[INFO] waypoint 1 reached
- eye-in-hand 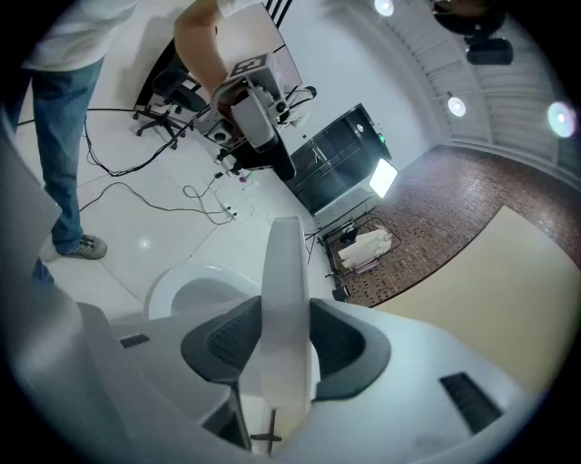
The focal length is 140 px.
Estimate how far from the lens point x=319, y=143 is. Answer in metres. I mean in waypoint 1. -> 3.45 m, roughly.
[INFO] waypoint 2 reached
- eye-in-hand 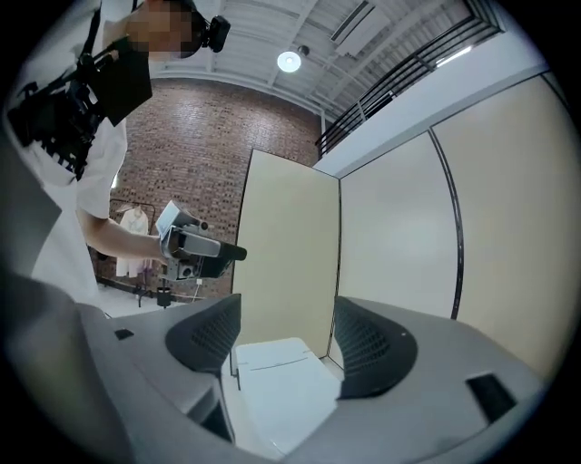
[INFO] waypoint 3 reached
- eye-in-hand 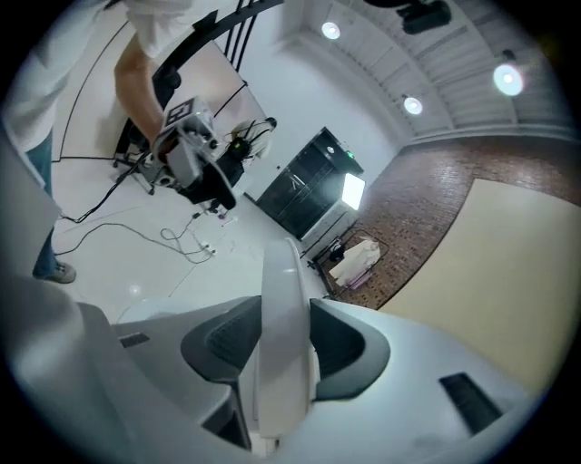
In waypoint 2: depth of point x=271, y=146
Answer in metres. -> Maybe 2.80 m.
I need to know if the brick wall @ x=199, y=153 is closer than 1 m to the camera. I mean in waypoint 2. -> No.
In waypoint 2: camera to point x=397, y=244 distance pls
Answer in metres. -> Somewhere near 0.71 m.
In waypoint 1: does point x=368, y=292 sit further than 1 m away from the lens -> Yes.
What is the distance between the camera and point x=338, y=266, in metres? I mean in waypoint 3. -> The depth is 2.51 m.
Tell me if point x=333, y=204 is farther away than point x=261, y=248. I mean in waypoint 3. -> Yes.
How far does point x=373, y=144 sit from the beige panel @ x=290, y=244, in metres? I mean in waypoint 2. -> Just about 1.83 m.
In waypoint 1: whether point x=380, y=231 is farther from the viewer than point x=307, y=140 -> No.
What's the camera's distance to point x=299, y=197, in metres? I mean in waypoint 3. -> Estimated at 4.21 m.
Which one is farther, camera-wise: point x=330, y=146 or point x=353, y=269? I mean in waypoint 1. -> Point x=330, y=146 is deeper.
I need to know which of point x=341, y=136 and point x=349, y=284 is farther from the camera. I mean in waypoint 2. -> Point x=341, y=136 is further.
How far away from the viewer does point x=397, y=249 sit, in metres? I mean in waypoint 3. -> Approximately 2.08 m.
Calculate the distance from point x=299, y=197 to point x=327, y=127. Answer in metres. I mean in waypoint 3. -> Best guess: 2.34 m.
